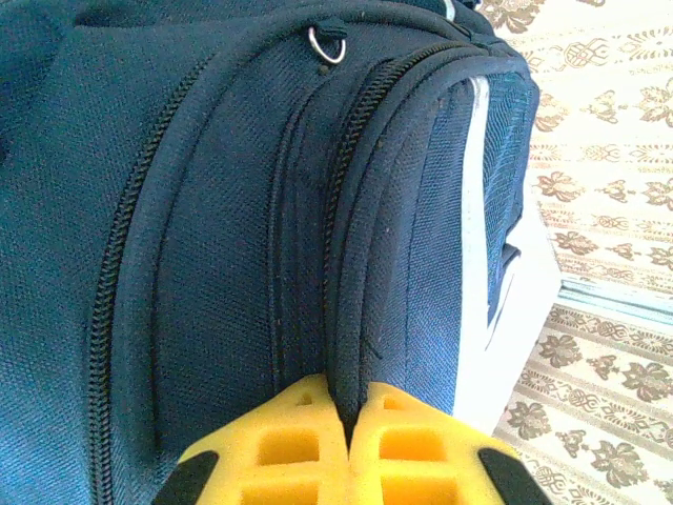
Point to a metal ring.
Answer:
(327,44)

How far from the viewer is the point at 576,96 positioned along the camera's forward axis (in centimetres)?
46.3

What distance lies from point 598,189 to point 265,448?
24.70 inches

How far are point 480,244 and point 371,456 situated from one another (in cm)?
6.9

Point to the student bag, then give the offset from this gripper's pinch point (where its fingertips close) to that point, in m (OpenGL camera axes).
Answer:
(210,210), offset (-0.030, 0.044, 0.005)

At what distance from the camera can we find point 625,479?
0.604 metres

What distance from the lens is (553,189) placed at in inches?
24.03

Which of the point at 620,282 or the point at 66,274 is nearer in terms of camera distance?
the point at 66,274

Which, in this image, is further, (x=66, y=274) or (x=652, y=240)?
(x=652, y=240)

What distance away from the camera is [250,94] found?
0.306ft

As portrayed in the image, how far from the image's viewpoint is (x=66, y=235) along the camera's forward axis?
8.7 cm

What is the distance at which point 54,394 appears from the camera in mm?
83

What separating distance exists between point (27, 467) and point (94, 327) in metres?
0.032

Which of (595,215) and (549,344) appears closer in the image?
(595,215)

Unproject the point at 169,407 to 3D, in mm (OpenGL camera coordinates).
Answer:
(-37, -33, -88)

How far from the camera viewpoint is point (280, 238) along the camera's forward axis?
91 mm

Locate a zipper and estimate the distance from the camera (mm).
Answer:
(347,158), 85 mm

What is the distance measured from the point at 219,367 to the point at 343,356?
0.096 ft

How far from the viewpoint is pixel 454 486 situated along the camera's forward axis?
2.26 inches

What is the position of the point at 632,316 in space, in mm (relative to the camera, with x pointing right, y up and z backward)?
(515, -111, -715)
